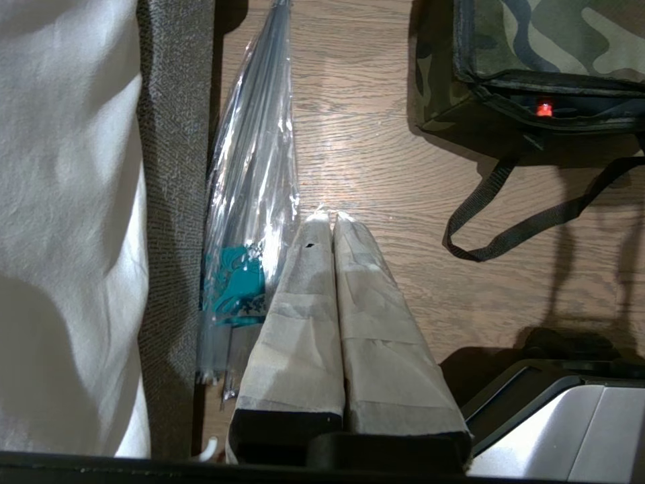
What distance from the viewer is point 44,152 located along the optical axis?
180 mm

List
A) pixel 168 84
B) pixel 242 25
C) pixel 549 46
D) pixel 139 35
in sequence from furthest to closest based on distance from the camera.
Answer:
pixel 242 25 > pixel 549 46 > pixel 168 84 > pixel 139 35

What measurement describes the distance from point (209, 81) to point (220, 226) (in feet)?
0.567

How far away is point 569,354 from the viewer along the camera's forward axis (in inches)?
23.26

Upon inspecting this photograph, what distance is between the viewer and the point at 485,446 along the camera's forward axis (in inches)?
14.87

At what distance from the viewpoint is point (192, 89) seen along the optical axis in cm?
40.6

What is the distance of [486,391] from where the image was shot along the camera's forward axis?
44.7 cm

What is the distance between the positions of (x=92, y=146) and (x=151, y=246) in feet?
0.366

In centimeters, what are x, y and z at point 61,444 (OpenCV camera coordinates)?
(-11.4, 8.9, 17.9)

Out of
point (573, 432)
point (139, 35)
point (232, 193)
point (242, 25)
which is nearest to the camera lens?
point (139, 35)

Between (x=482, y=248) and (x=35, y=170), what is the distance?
57.2 cm

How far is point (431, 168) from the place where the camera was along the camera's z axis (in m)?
0.626

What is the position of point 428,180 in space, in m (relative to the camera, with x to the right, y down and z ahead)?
(0.147, -0.087, 0.625)

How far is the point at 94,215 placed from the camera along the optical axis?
0.217 m

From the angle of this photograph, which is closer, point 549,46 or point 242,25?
point 549,46

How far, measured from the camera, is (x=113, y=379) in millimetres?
234

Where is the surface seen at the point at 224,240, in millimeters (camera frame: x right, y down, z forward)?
(-124, -1, 534)

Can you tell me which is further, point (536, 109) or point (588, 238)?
point (588, 238)

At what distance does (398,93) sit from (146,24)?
409 mm

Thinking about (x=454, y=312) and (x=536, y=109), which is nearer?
(x=536, y=109)

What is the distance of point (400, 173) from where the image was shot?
2.046 feet

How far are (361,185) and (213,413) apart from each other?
1.260ft

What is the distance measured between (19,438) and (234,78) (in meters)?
0.556
